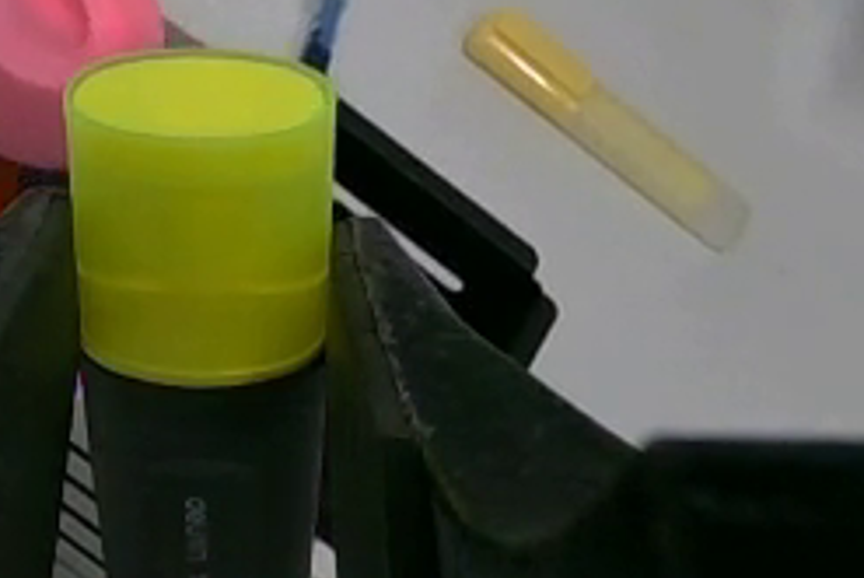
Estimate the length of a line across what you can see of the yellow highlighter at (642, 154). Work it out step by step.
Real size ≈ 12.2 cm
Edges: (481, 22), (741, 235)
Apparent size = √((741 − 481)² + (235 − 22)²) = 336 px
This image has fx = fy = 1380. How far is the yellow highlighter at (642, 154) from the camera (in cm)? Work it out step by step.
Distance from the camera = focal length × real size / apparent size = 1380 × 12.2 / 336 = 50.1 cm
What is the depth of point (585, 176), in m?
0.485
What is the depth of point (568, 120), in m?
0.489
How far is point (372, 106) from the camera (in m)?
0.467
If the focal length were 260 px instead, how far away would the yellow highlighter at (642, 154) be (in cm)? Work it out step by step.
Distance from the camera = focal length × real size / apparent size = 260 × 12.2 / 336 = 9.4 cm
